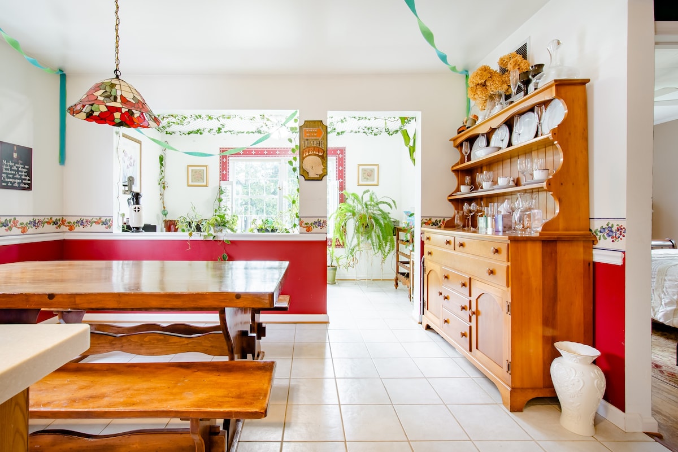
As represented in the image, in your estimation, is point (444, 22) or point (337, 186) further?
point (337, 186)

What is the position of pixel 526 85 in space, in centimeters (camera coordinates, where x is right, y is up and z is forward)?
(134, 101, 236)

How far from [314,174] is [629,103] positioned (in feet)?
8.25

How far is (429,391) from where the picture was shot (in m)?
2.14

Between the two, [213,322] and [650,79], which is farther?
[213,322]

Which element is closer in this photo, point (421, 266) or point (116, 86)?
point (116, 86)

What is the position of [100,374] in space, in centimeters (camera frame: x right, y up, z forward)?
(-101, -63, 139)

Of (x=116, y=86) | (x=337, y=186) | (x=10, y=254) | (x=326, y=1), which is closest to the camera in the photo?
(x=116, y=86)

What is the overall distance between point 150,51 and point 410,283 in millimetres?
3809

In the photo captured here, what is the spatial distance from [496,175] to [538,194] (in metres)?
0.55

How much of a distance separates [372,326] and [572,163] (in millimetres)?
2275

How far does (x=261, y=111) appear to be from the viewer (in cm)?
354

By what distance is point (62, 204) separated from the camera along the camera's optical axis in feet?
11.5

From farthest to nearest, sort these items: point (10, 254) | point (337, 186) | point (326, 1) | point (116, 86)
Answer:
1. point (337, 186)
2. point (10, 254)
3. point (326, 1)
4. point (116, 86)

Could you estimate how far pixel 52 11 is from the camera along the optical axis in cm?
241

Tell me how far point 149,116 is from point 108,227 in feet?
7.27

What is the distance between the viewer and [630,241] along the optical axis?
5.76ft

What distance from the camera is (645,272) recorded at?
176 centimetres

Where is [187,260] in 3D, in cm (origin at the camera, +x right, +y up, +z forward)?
(-165, -37, 358)

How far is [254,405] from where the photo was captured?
1.19 meters

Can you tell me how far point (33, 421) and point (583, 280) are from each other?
3.25m

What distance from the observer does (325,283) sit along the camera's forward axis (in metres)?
3.54

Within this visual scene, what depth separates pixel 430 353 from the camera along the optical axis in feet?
8.96
